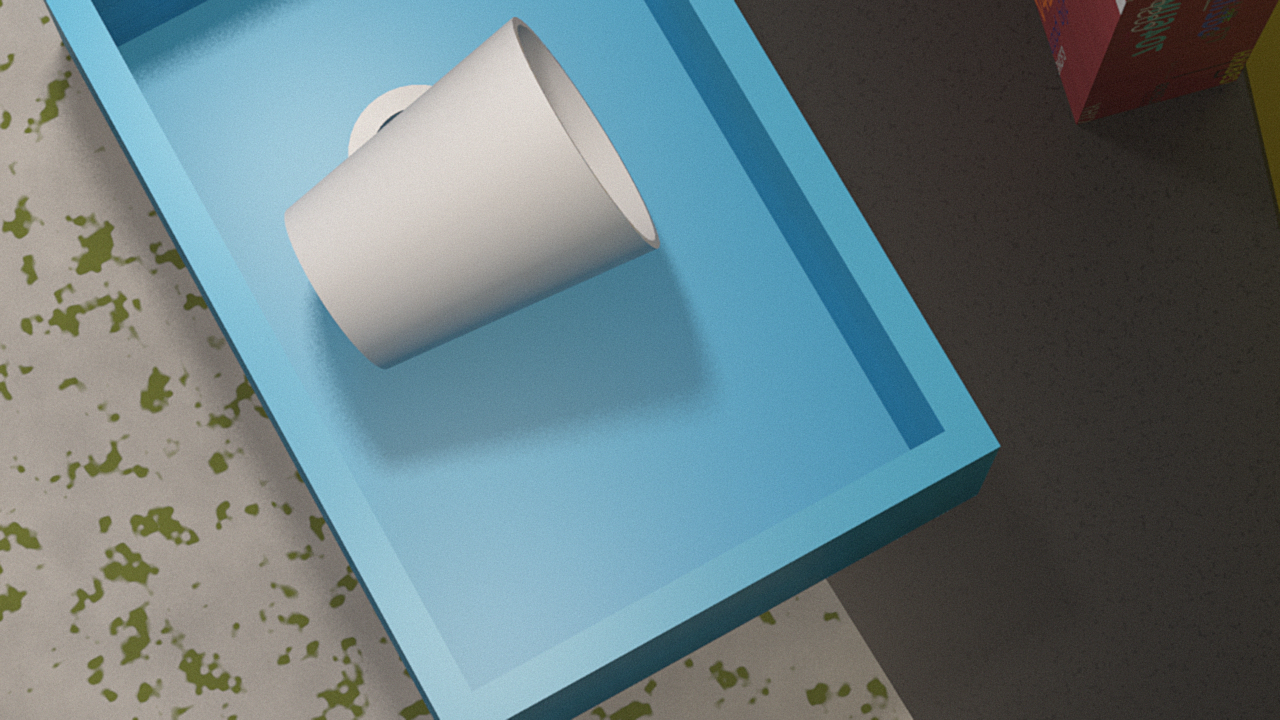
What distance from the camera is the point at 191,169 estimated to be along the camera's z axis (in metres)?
1.228

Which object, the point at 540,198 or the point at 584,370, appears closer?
the point at 540,198

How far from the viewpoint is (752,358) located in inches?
47.70

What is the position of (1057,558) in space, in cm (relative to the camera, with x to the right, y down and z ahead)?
(14.3, 6.8, 119.9)

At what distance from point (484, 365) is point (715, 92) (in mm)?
123

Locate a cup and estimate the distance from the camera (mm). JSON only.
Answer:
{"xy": [469, 205], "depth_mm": 1126}

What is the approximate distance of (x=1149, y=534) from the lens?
1201 millimetres

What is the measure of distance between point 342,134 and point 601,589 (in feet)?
0.611

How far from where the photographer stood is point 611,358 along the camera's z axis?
47.70 inches

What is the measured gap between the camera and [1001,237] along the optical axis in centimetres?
122.6

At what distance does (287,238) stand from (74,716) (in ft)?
0.592

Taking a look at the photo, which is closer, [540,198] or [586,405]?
[540,198]

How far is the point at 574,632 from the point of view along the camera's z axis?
46.77 inches

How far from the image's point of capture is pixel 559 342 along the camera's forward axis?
3.979 ft

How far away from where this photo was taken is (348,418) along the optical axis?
1.206 meters

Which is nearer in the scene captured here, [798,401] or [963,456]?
[963,456]

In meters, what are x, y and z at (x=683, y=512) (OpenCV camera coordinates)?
(0.015, 0.052, 1.198)

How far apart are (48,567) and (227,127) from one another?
0.547ft
